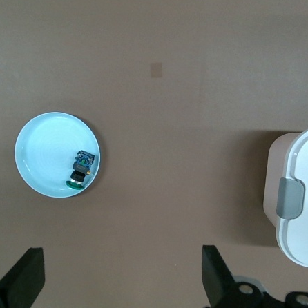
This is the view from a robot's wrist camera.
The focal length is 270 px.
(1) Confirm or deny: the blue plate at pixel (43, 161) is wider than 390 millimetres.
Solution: no
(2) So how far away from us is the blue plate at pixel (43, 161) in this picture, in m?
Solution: 0.590
